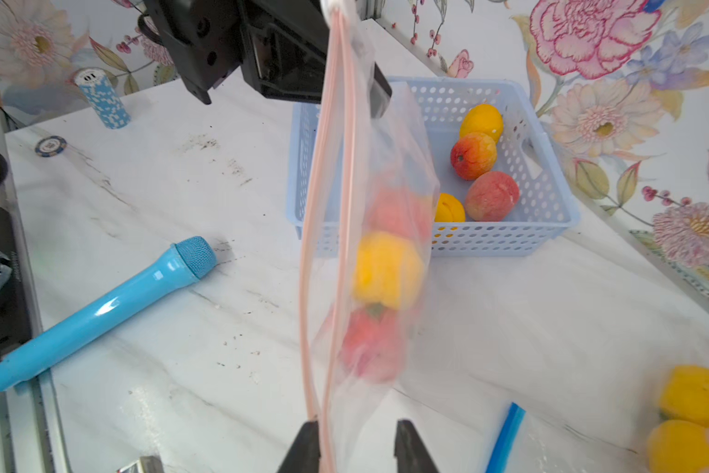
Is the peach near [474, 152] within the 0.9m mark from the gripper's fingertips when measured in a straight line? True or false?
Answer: True
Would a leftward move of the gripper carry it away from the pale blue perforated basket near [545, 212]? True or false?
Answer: True
